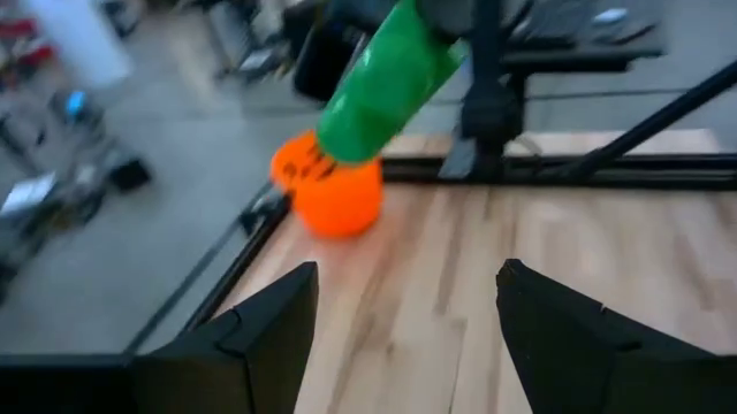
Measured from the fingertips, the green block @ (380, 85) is 2.5 inches away.
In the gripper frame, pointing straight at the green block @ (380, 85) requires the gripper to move up.
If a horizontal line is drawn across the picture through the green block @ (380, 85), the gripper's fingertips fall below it.
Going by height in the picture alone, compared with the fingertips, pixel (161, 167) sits higher.
